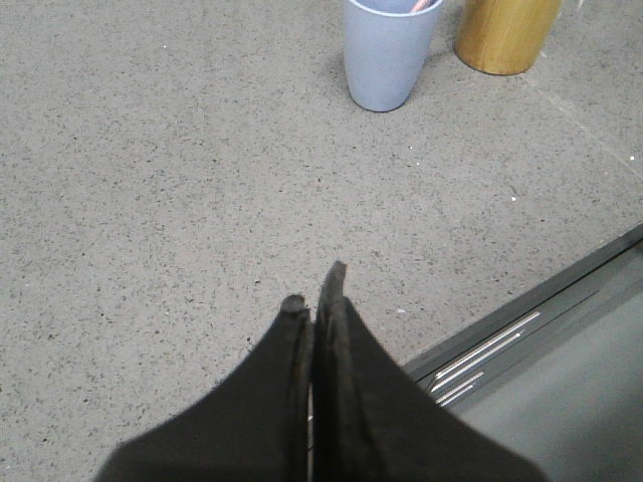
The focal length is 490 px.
Of the point at (220, 175) and the point at (252, 324), which has the smaller depth? The point at (252, 324)
Quick one: the point at (30, 304) or the point at (259, 127), which is farther out from the camera? The point at (259, 127)
Depth to the point at (264, 44), please. Measure in millimetres. Roughly 503mm
How far is the point at (468, 244) from me, looking through this camera? Measure in millimetres. Roughly 371mm
What's the spatial distance between the point at (602, 67) and the point at (30, 304)? Measure in millimetres. Roughly 538mm
Tell me how far into the scene the point at (602, 67) sits, measured from the camera. Measure in millimetres. Roughly 488mm
